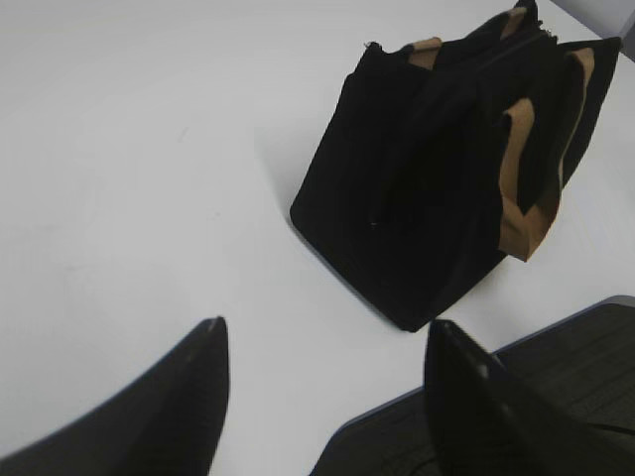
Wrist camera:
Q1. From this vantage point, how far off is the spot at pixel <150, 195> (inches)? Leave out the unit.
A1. 14.8

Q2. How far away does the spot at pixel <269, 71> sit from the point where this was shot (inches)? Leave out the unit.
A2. 20.1

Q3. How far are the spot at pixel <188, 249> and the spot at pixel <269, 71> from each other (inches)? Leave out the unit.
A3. 9.6

